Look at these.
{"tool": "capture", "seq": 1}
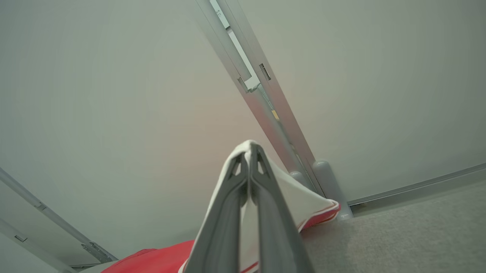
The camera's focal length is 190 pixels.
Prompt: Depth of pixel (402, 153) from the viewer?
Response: 15.0 inches

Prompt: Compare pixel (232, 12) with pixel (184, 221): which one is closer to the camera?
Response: Pixel (232, 12)

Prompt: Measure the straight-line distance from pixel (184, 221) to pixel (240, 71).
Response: 20.0 inches

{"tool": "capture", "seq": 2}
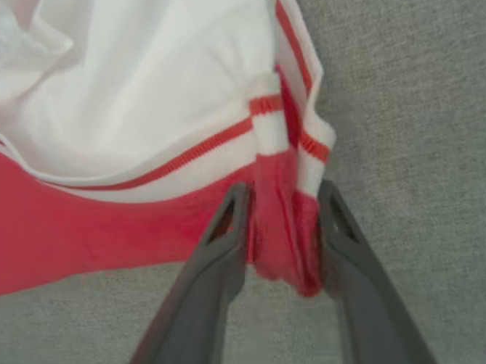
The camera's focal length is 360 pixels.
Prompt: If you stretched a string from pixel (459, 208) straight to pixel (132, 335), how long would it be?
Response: 5.8 inches

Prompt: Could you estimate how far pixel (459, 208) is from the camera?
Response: 4.3 inches

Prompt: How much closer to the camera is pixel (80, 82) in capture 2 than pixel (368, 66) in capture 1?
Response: 7.8 inches

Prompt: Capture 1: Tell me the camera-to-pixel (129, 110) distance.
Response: 17.5 inches

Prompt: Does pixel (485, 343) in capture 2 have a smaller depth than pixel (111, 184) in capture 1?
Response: Yes

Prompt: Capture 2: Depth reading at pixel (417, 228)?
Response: 4.6 inches

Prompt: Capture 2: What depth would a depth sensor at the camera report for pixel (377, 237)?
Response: 4.8 inches

